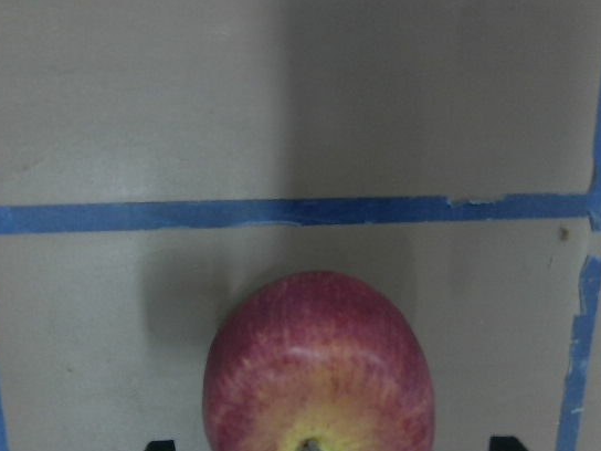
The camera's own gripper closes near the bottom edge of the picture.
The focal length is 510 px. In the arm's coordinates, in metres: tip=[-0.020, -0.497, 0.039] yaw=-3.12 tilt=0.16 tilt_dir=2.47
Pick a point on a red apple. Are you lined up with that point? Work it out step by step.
Red apple: pixel (319, 391)
Where the gripper would land: (328, 450)
Error right in the picture ≈ -0.005 m
Error up in the picture ≈ 0.027 m
Picture right, in the arm's axes = (cos(yaw), sin(yaw)) = (cos(-3.12), sin(-3.12)) = (-1.000, -0.022)
Picture up, in the arm's axes = (-sin(yaw), cos(yaw)) = (0.022, -1.000)
Move = error right · picture right + error up · picture up = -0.005 · (-1.000, -0.022) + 0.027 · (0.022, -1.000) = (0.006, -0.027) m
New position = tip + move = (-0.020, -0.497) + (0.006, -0.027) = (-0.014, -0.524) m
Distance to move = √(0.006² + (-0.027)²) = 0.028 m
Lined up (within 0.02 m)? 0.028 ≥ 0.02, so no
